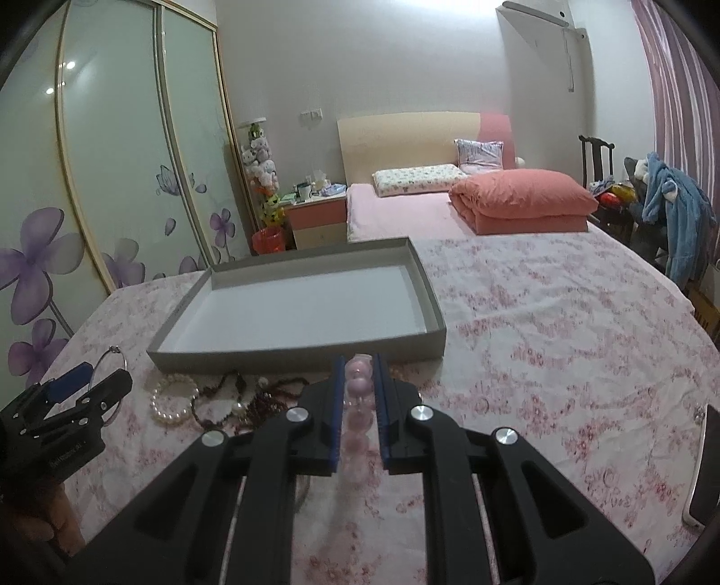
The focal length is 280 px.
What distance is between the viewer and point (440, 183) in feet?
5.548

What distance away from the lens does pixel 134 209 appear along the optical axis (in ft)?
3.054

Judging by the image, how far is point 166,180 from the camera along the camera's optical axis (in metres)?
1.159

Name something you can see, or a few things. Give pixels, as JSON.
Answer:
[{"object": "pink bead bracelet", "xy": [358, 391]}]

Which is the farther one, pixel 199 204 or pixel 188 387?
pixel 199 204

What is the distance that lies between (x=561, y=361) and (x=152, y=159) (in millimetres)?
1695

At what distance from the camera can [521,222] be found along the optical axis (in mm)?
1057

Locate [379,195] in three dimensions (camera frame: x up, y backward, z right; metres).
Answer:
(0.649, -1.757, 0.138)

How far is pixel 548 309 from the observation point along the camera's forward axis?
0.267 m

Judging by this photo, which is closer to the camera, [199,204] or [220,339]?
[220,339]

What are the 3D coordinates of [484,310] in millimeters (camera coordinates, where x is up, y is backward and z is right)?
(-19, -285, 140)

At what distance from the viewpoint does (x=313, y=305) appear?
0.337 metres

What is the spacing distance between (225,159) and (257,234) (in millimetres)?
686

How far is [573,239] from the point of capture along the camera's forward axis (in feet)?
1.318

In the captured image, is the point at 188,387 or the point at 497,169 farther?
the point at 497,169

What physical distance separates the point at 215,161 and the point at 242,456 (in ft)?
6.992

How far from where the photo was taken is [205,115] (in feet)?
4.766

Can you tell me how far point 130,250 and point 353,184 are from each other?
1.686 meters
